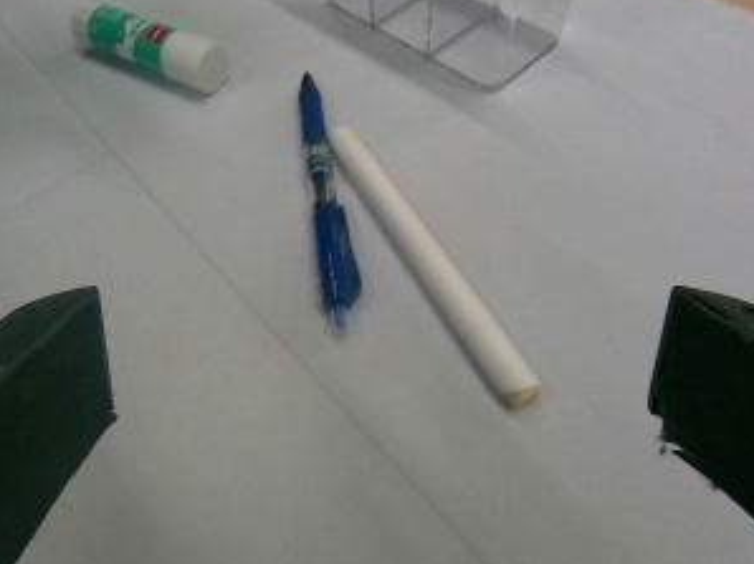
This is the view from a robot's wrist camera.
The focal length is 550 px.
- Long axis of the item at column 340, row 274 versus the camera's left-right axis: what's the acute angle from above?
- ~81°
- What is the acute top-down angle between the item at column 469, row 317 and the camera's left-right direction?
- ~62°
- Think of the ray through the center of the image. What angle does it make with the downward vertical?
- ~32°
